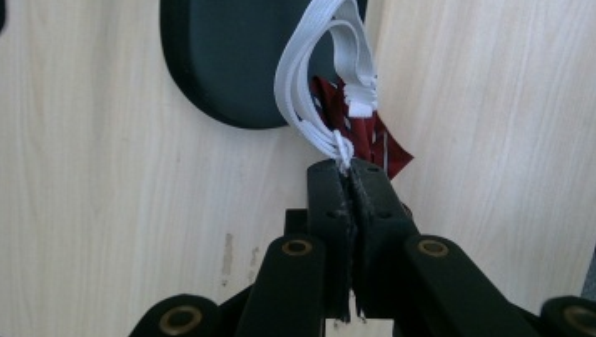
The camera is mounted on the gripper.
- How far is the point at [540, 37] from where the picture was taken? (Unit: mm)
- The point at [540, 37] sits about 255 mm away.
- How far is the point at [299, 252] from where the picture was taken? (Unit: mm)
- The point at [299, 252] sits about 71 mm away.
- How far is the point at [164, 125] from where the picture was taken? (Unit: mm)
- The point at [164, 125] sits about 319 mm away.
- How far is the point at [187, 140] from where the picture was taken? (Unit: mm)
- The point at [187, 140] sits about 317 mm away.
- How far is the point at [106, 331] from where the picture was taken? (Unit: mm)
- The point at [106, 331] sits about 362 mm away.
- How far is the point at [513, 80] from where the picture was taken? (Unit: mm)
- The point at [513, 80] sits about 262 mm away.
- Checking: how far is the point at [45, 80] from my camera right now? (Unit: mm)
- Its depth is about 335 mm.
